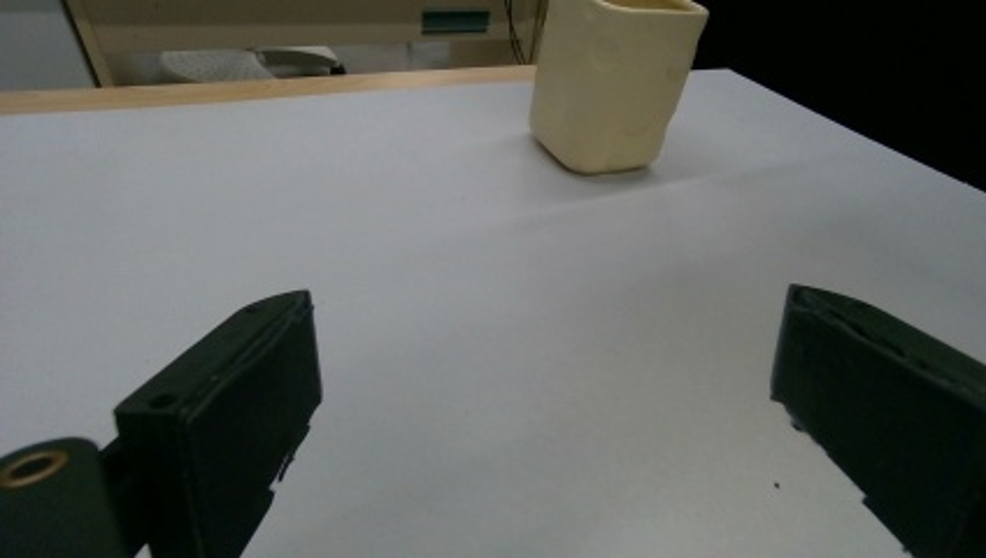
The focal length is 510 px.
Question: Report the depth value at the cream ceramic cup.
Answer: Estimated at 30.6cm.

